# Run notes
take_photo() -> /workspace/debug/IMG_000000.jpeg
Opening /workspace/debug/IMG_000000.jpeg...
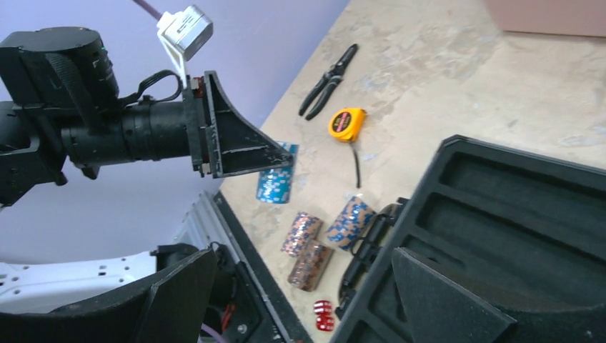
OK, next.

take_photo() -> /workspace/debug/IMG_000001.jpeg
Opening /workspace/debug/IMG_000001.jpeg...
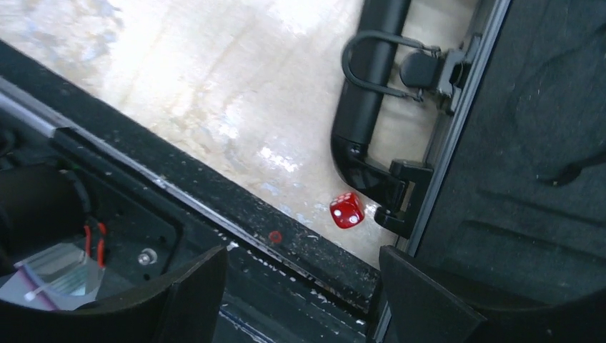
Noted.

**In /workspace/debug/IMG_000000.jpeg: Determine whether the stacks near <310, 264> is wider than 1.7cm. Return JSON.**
{"result": true}

